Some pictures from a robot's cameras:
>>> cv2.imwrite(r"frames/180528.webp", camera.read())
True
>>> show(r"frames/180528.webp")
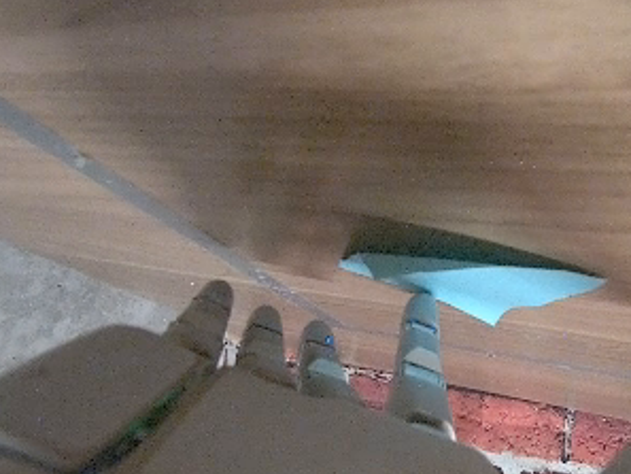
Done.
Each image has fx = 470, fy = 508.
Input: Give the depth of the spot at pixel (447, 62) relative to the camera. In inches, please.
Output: approx. 3.1 in
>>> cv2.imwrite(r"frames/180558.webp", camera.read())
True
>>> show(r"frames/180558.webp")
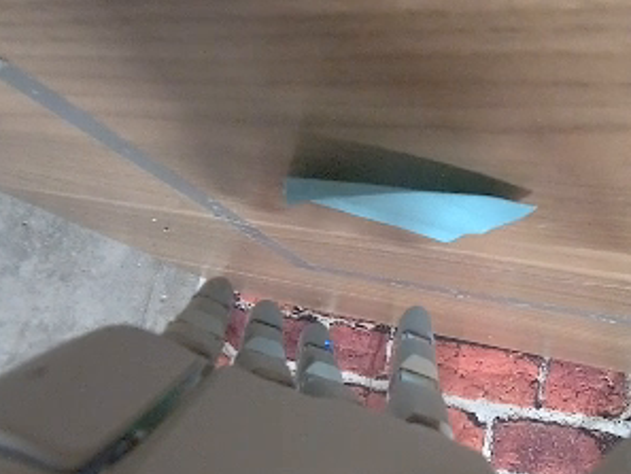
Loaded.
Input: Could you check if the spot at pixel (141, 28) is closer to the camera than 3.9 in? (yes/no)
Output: no
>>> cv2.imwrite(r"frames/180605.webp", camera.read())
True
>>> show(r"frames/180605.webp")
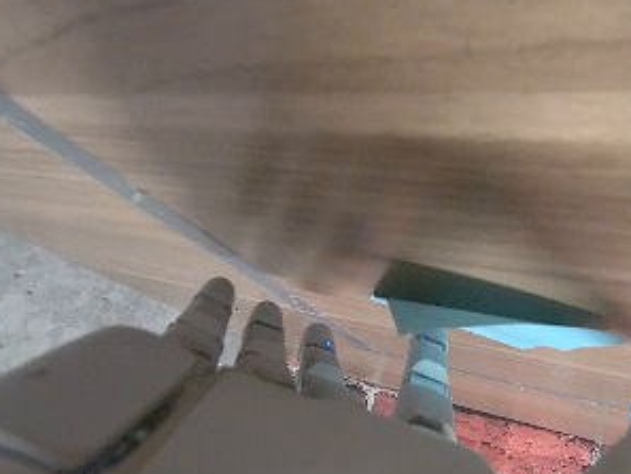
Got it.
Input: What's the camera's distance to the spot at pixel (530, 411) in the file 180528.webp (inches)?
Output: approx. 19.7 in
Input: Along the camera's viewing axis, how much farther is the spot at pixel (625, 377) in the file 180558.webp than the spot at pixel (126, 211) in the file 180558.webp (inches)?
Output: approx. 5.1 in
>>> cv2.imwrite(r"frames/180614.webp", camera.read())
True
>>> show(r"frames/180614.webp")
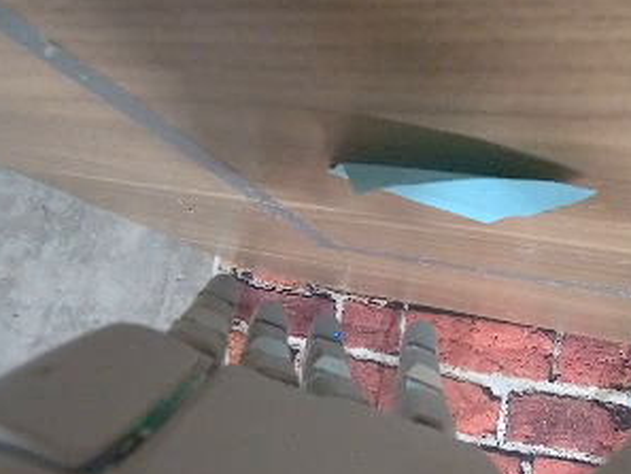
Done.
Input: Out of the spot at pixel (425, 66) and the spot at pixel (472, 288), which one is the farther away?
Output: the spot at pixel (472, 288)
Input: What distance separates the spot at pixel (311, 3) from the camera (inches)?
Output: approx. 4.2 in
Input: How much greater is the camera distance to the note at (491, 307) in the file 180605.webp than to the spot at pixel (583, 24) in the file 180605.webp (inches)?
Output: approx. 4.1 in
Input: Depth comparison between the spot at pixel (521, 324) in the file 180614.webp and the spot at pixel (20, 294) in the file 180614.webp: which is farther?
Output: the spot at pixel (521, 324) in the file 180614.webp
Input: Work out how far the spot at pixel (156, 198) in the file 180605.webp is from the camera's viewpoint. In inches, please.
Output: approx. 7.0 in
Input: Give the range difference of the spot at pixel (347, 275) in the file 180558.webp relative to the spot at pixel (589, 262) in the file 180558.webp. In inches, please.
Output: approx. 6.4 in
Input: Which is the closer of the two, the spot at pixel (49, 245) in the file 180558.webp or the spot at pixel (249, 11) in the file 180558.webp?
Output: the spot at pixel (249, 11) in the file 180558.webp
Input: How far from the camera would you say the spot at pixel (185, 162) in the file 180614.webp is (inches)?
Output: approx. 9.6 in
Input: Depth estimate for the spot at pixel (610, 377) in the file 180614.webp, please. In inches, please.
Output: approx. 18.9 in
